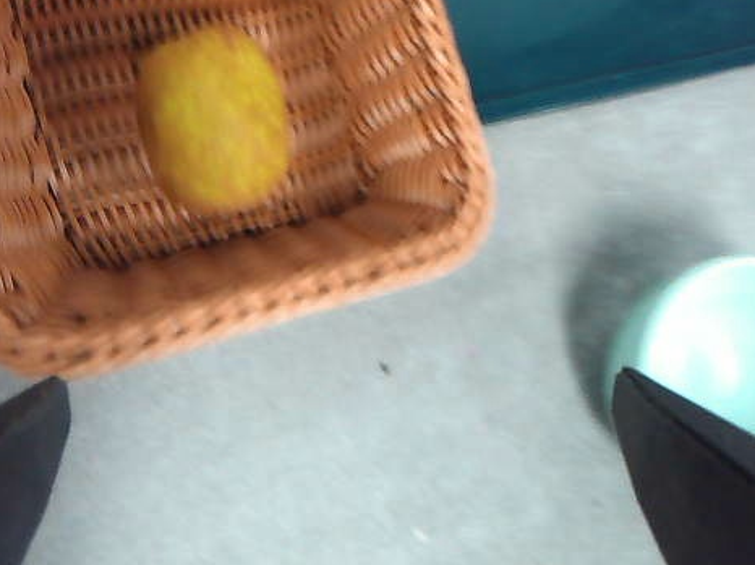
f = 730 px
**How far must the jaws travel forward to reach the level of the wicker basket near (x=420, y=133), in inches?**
7.3

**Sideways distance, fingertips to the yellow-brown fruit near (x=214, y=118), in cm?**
4.9 to the left

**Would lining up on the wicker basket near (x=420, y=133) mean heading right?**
yes

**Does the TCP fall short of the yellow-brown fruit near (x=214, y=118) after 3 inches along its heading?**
yes

